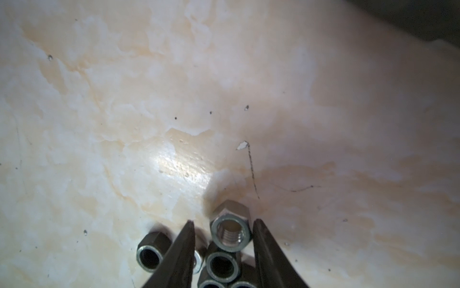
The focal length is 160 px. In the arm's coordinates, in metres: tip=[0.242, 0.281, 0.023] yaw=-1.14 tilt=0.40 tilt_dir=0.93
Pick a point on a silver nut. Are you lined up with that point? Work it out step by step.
Silver nut: pixel (222, 262)
Spot straight below the gripper: (223, 227)
Error right in the image ≈ -0.001 m
Error up in the image ≈ -0.026 m
Image right, in the arm's axes = (cos(yaw), sin(yaw)) = (cos(-1.14), sin(-1.14)) = (0.418, -0.909)
Image up, in the arm's axes = (-sin(yaw), cos(yaw)) = (0.909, 0.418)
Move = error right × image right + error up × image up = -0.001 × (0.418, -0.909) + (-0.026) × (0.909, 0.418) = (-0.024, -0.010) m
New position = tip + move = (0.242, 0.281) + (-0.024, -0.010) = (0.218, 0.271) m
Distance to move = √((-0.024)² + (-0.010)²) = 0.026 m
Lined up (within 0.02 m)? 0.026 ≥ 0.02, so no
